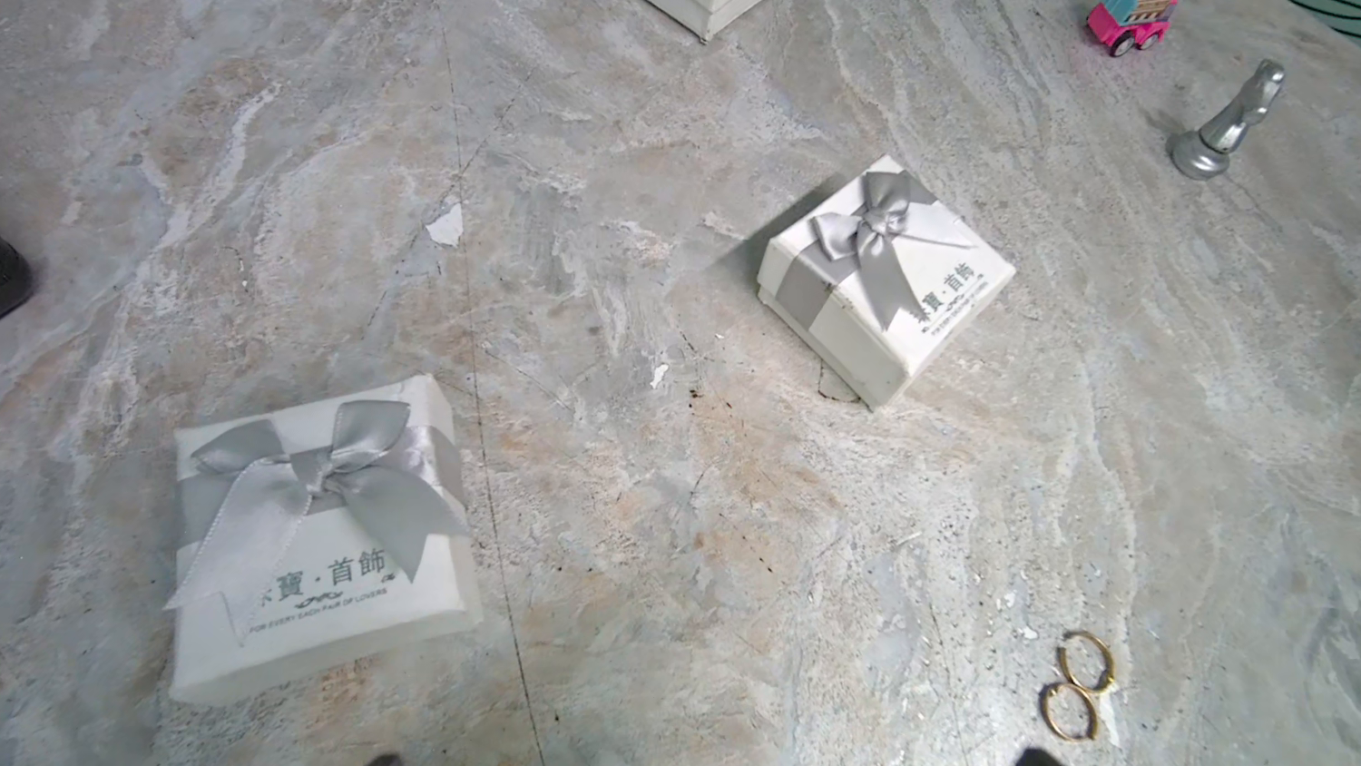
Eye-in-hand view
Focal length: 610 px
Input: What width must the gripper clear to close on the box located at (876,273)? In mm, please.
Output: around 78 mm
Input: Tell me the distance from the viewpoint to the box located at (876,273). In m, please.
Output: around 0.238 m
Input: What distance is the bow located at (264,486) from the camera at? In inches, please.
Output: around 6.8 in
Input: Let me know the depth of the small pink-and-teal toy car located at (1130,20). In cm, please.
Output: around 36.2 cm
